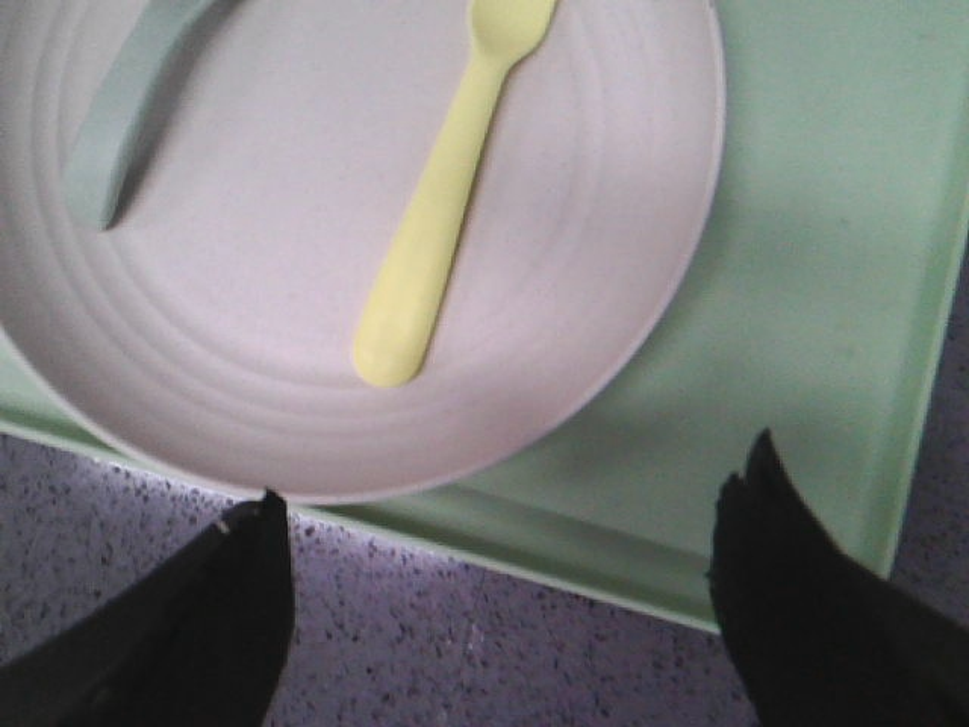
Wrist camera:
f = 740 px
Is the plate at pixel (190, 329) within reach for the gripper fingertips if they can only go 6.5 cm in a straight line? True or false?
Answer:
False
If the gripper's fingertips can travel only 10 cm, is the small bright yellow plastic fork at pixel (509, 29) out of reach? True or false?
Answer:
True
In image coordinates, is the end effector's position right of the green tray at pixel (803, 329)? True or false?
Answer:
False
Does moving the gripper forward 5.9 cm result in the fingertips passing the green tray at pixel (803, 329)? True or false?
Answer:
False
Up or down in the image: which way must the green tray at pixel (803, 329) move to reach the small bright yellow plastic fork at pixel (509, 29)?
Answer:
Up
